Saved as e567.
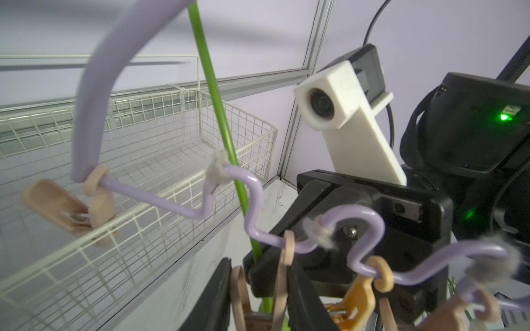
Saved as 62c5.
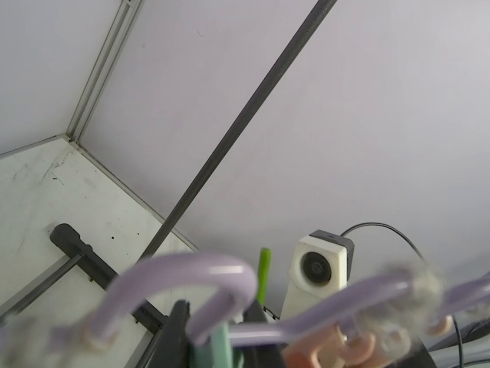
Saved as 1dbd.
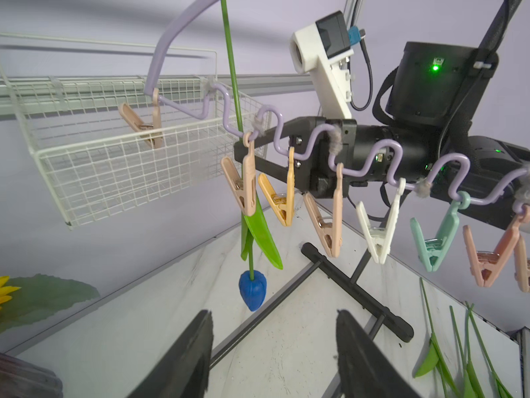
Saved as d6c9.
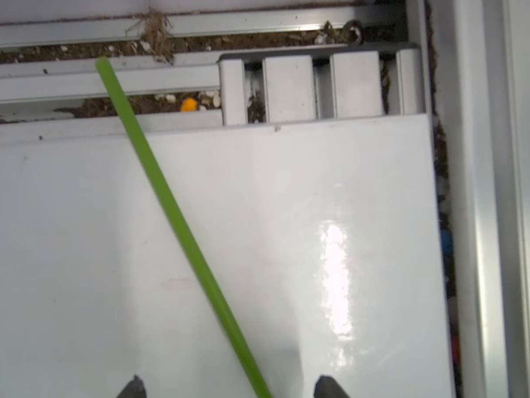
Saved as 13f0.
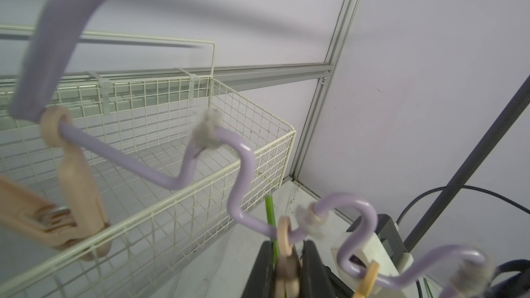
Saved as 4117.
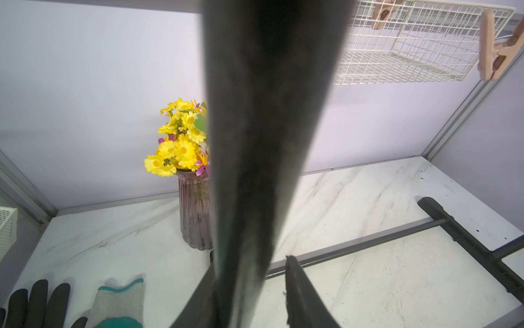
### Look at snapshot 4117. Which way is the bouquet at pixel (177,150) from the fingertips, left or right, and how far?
Close to 3.4 inches to the left.

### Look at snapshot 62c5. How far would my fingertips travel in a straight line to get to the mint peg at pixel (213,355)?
Roughly 0.8 inches.

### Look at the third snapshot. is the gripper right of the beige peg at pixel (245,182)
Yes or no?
yes

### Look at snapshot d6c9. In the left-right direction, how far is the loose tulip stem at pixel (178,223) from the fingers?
Roughly 0.8 inches to the left.

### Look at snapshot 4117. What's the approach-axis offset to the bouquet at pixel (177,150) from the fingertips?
The bouquet at pixel (177,150) is 4.6 inches ahead.

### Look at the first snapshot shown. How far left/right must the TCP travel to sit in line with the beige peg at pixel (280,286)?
0.3 inches to the right, more or less.

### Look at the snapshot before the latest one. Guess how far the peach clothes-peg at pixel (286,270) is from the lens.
Roughly 3.0 inches from the viewpoint.

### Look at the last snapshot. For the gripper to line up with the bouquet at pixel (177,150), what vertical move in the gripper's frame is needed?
Moving 0.4 inches up aligns it.

